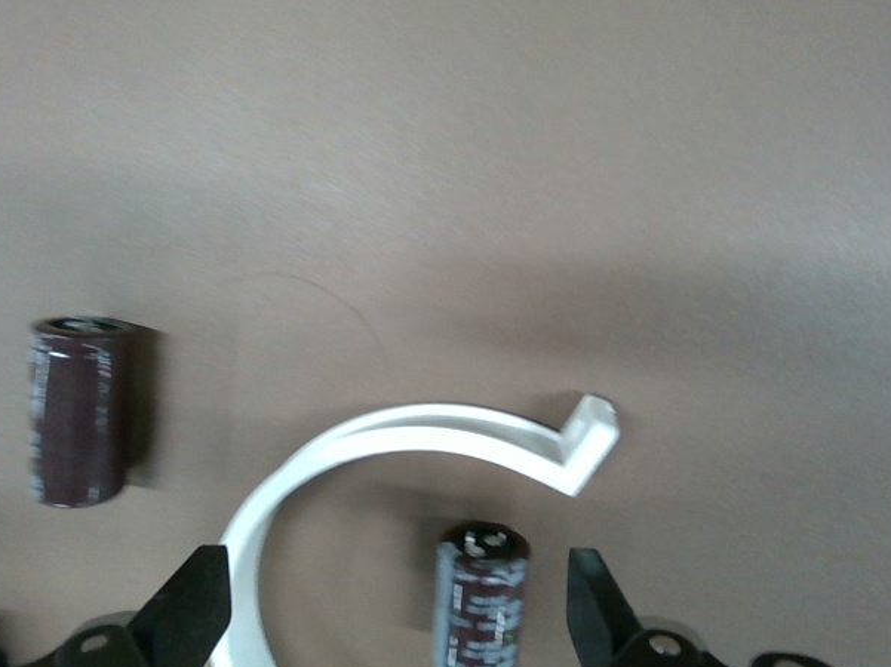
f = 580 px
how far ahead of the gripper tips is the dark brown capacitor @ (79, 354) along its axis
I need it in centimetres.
Only counting the approach direction, the dark brown capacitor @ (79, 354) is forward of the fingertip plane by 2.8 centimetres.
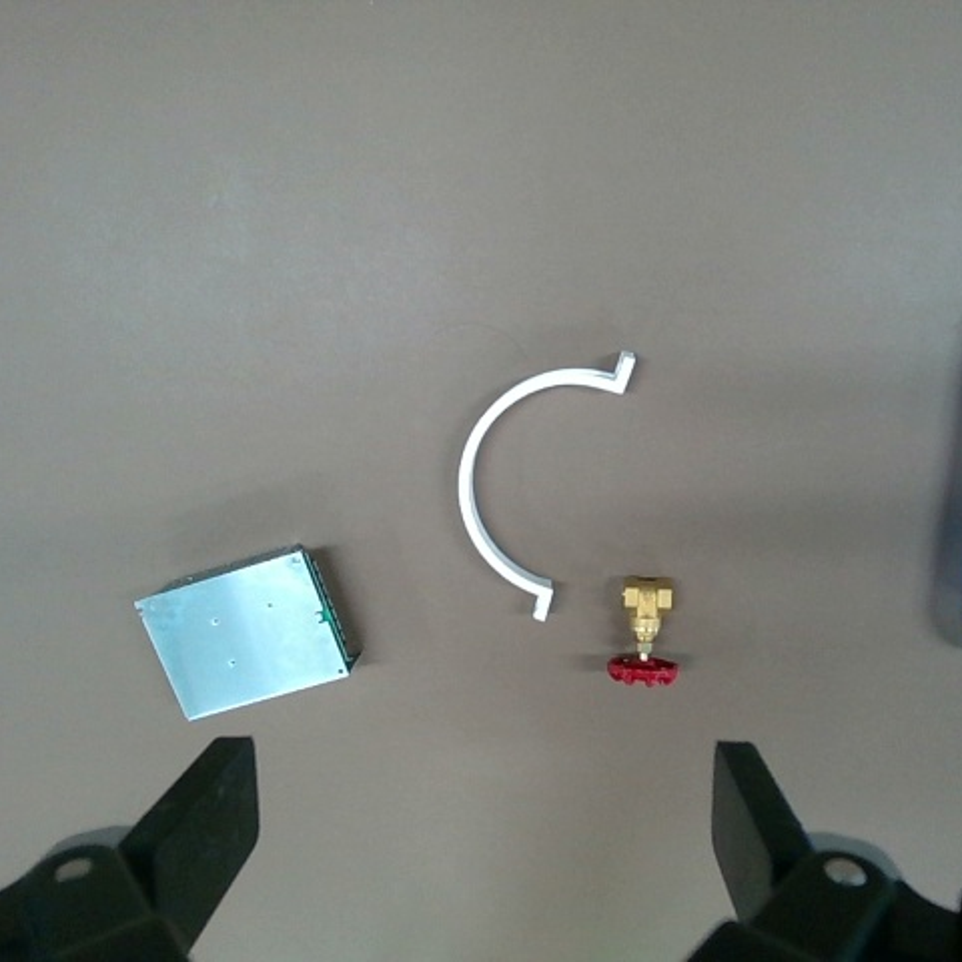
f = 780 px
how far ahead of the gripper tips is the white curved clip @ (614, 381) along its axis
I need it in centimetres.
Only counting the approach direction, the white curved clip @ (614, 381) is forward of the fingertip plane by 36.8 centimetres.
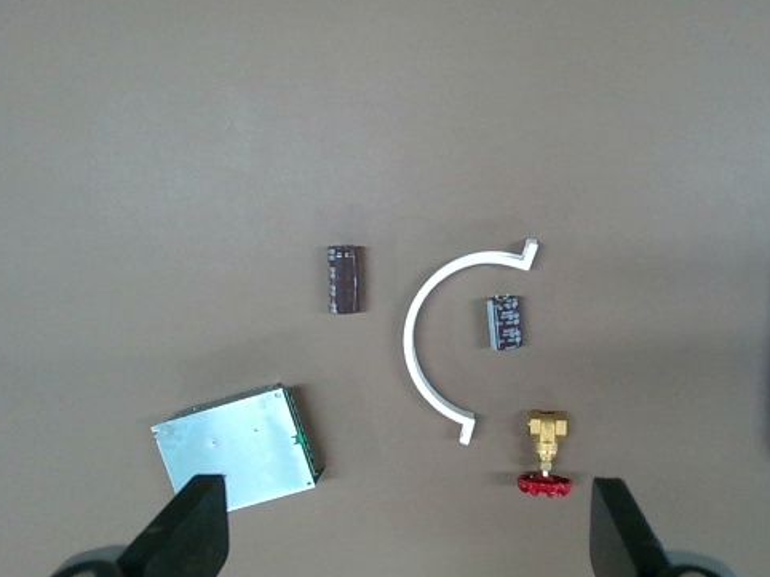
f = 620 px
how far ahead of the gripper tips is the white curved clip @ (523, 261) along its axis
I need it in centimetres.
Only counting the approach direction, the white curved clip @ (523, 261) is forward of the fingertip plane by 39.7 centimetres.
